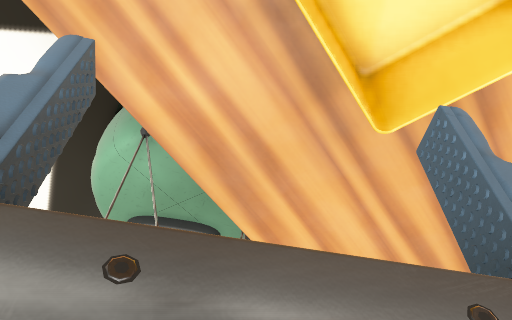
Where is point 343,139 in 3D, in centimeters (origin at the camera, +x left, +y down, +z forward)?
(-9.2, -2.1, 48.0)

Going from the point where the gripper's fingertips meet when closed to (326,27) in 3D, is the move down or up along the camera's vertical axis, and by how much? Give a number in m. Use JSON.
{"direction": "up", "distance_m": 0.087}

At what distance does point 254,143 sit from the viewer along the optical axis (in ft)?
1.590

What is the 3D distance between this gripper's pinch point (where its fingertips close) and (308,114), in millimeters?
316

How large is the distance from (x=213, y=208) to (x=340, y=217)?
2.682 feet

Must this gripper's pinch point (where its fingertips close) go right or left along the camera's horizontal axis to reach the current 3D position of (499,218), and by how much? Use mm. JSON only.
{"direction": "right", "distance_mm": 55}

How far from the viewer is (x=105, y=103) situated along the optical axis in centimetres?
137.7

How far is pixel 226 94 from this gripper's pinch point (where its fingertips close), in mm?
304

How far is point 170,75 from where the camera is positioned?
439 millimetres

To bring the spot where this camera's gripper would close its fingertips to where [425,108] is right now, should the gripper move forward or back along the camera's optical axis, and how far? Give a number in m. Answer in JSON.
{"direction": "forward", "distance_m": 0.197}

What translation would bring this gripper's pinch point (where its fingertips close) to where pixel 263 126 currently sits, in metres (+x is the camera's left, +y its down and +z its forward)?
(-0.004, -0.014, 0.320)

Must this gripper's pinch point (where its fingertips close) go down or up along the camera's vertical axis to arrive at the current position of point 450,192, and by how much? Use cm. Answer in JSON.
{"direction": "down", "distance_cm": 2.9}

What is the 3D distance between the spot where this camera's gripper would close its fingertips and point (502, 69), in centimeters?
25.2

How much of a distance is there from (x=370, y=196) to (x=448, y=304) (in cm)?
47.3

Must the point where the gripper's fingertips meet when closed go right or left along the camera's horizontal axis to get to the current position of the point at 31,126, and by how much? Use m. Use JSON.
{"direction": "left", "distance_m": 0.053}

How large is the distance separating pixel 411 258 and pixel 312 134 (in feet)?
0.774

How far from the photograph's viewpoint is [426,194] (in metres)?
0.524

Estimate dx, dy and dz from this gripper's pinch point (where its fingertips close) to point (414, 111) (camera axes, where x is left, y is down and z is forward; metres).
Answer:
(-0.118, -0.017, 0.202)

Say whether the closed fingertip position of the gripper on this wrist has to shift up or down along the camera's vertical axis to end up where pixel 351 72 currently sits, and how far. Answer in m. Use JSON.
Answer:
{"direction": "up", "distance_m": 0.053}

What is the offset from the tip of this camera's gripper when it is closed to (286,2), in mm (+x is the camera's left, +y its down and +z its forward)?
(-22, -116, 244)
